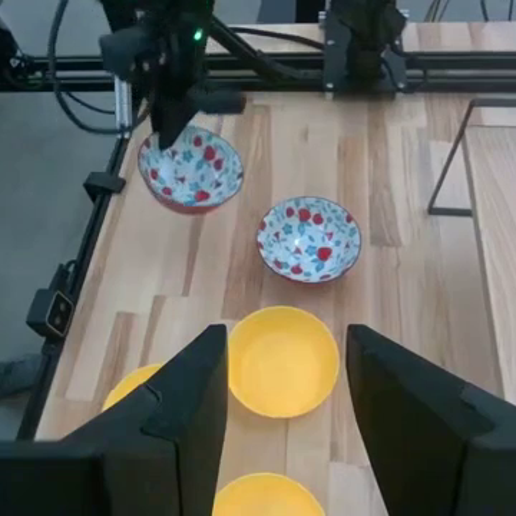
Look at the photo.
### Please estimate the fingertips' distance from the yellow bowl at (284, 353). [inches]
I'd put it at 16.8 inches.

